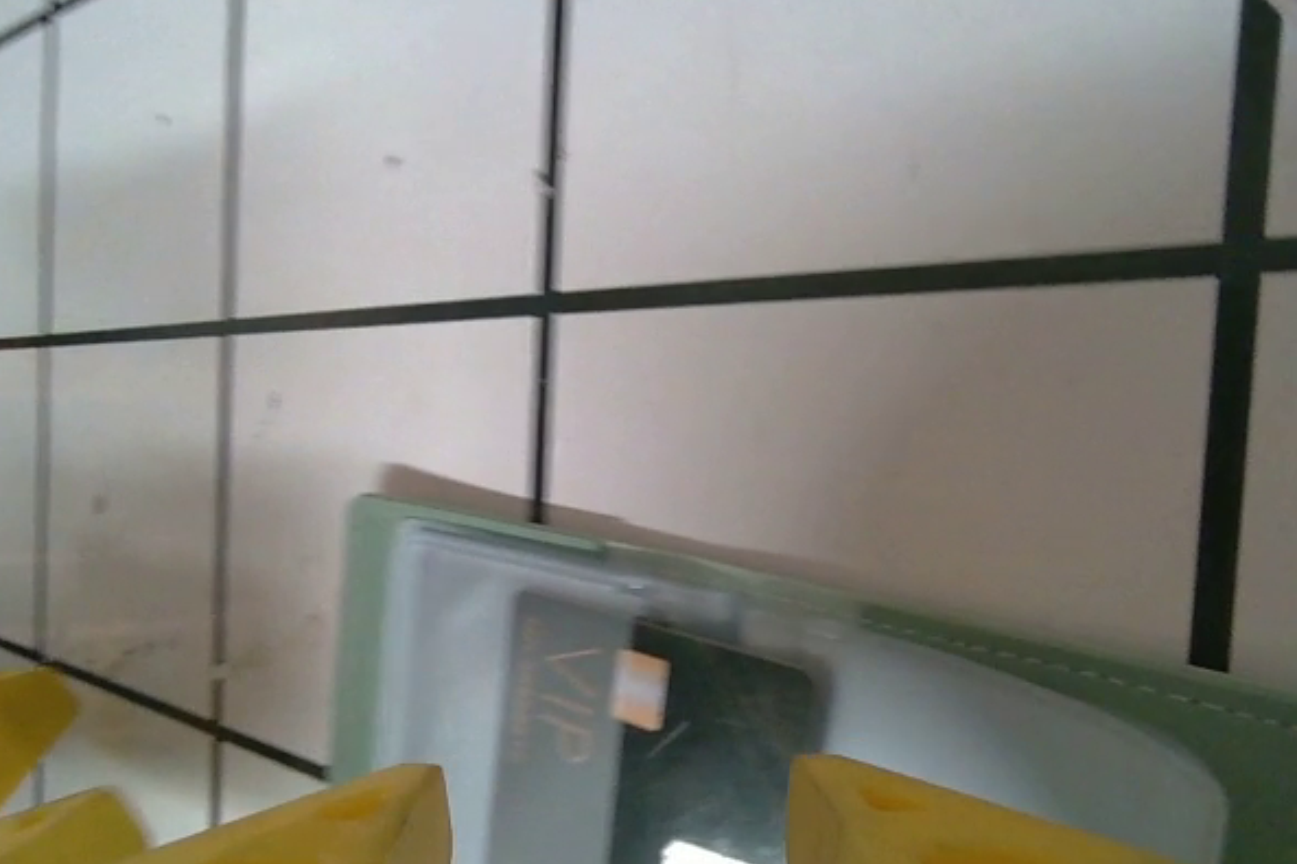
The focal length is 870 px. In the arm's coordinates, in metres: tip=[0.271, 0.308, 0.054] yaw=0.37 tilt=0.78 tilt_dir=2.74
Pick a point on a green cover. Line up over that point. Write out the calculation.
Green cover: at (1236, 725)
Spot straight below the gripper: (766, 736)
Error right in the image ≈ 0.055 m
Error up in the image ≈ 0.007 m
Image right, in the arm's axes = (cos(yaw), sin(yaw)) = (cos(0.37), sin(0.37)) = (0.932, 0.362)
Image up, in the arm's axes = (-sin(yaw), cos(yaw)) = (-0.362, 0.932)
Move = error right * image right + error up * image up = 0.055 * (0.932, 0.362) + 0.007 * (-0.362, 0.932) = (0.049, 0.026) m
Target = tip + move = (0.271, 0.308) + (0.049, 0.026) = (0.320, 0.334) m
Distance to move = sqrt(0.049^2 + 0.026^2) = 0.055 m
Already lined up (within 0.02 m)? 0.055 >= 0.02, so no
